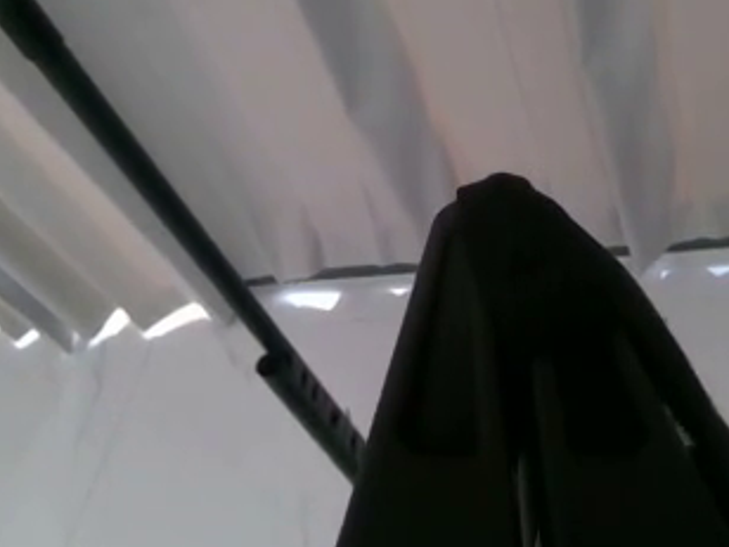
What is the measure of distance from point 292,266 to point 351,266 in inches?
5.44

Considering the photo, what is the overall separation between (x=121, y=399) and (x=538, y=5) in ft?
3.971

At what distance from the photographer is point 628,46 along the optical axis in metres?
1.171

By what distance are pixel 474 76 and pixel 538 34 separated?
0.454 ft

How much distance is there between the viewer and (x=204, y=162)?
60.61 inches

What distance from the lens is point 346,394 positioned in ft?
5.088

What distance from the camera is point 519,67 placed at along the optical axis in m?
1.253

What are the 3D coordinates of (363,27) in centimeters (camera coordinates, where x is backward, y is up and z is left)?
(-122.7, 39.8, 0.0)

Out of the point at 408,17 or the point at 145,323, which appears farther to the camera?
the point at 145,323

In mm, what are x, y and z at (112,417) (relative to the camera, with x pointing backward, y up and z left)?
(-1726, -311, 540)

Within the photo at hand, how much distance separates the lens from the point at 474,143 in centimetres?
140.2

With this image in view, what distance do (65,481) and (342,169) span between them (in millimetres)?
872

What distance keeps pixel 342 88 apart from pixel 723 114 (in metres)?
0.649

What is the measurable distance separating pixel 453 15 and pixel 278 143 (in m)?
0.434

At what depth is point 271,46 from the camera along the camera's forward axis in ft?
4.204

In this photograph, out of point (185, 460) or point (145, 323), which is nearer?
point (185, 460)

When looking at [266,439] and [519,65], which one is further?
[266,439]

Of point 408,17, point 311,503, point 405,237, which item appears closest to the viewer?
point 408,17

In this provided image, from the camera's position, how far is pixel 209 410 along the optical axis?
5.402 ft

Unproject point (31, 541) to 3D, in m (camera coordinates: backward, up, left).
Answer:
(-1.601, -0.529, 0.654)

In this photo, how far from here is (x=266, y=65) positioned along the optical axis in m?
1.318

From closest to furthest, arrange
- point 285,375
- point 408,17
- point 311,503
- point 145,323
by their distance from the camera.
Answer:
point 285,375 → point 408,17 → point 311,503 → point 145,323

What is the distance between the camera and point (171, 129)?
147.8cm
